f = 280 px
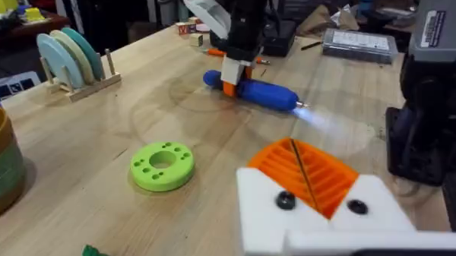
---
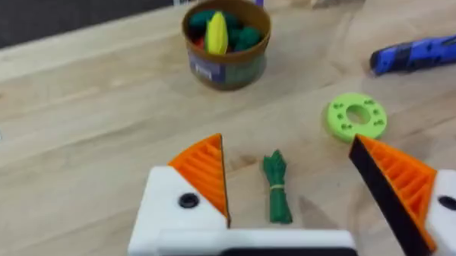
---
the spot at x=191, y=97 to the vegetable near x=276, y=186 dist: 21.8 centimetres
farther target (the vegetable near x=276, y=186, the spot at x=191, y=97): the spot at x=191, y=97
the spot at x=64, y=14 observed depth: 208.1 centimetres
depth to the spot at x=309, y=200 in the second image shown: 38.9 centimetres
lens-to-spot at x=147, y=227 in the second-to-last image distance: 32.3 centimetres
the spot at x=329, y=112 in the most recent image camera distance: 43.9 centimetres
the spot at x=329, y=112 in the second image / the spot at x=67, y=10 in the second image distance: 233.1 centimetres
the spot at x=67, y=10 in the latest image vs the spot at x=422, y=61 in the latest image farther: the spot at x=67, y=10 in the latest image
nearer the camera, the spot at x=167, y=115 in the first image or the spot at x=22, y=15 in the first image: the spot at x=167, y=115 in the first image
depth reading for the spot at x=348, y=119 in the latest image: 45.1 centimetres
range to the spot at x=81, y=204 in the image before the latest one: 34.6 centimetres
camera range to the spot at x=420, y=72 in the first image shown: 36.9 centimetres
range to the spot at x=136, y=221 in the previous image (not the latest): 32.7 centimetres
